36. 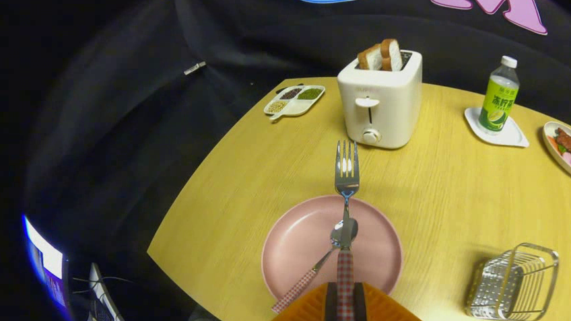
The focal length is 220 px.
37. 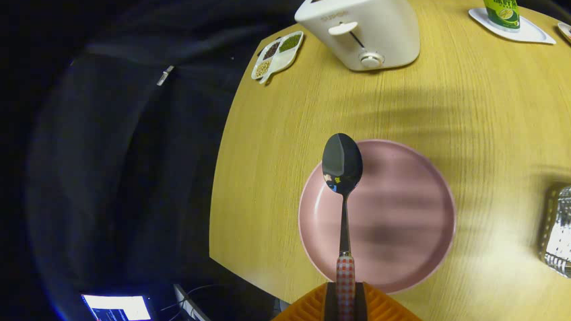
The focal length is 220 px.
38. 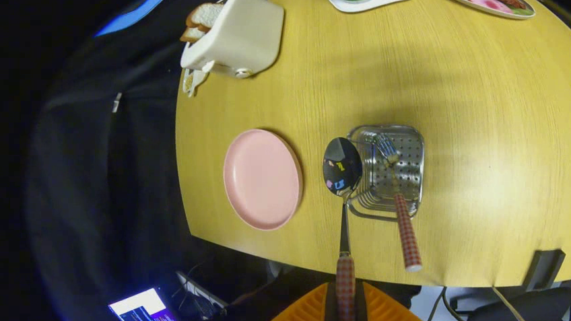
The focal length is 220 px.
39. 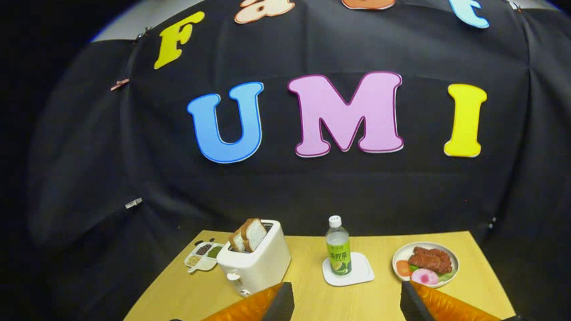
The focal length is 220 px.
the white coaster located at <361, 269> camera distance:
52.7 centimeters
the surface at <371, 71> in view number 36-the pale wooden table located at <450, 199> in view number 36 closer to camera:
the pale wooden table located at <450, 199> in view number 36
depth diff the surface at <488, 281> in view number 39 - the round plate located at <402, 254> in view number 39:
-23.6 centimeters
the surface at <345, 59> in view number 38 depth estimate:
32.2 centimeters
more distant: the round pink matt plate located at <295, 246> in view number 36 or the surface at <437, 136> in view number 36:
the surface at <437, 136> in view number 36
